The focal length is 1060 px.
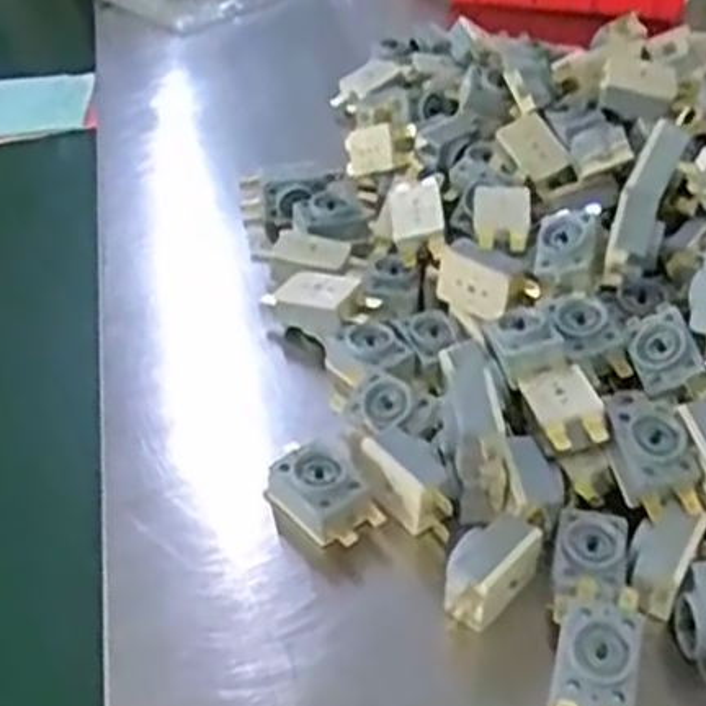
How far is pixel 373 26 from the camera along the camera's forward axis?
39.12 inches

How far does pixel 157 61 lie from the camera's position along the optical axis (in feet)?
2.73

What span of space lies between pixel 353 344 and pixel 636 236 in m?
0.14

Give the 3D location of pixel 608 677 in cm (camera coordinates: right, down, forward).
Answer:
(8.5, 10.7, 34.9)

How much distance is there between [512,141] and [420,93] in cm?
13.3

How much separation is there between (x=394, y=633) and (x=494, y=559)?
45 millimetres

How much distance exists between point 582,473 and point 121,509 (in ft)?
0.63

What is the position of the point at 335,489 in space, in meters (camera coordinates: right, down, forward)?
(-0.007, 0.053, 0.412)

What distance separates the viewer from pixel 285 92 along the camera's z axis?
94.3 centimetres

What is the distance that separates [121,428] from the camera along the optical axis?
47.4 centimetres

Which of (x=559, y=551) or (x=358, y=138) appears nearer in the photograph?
(x=559, y=551)

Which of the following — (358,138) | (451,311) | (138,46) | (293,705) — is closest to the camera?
(293,705)

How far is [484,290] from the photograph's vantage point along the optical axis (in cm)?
48.8

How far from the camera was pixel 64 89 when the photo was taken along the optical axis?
81.0 cm

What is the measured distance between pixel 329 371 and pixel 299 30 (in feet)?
1.78

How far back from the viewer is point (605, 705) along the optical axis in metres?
0.35

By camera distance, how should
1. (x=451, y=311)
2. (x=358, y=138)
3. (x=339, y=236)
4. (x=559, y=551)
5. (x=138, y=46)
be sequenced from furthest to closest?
(x=138, y=46)
(x=358, y=138)
(x=339, y=236)
(x=451, y=311)
(x=559, y=551)

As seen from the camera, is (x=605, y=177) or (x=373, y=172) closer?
(x=605, y=177)

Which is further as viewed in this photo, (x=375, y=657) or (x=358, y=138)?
(x=358, y=138)

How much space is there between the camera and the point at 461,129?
2.002 feet

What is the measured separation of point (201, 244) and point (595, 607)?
0.72 m

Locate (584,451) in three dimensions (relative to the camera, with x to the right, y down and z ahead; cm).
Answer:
(9.2, 4.0, 42.1)

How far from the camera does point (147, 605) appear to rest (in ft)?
1.33
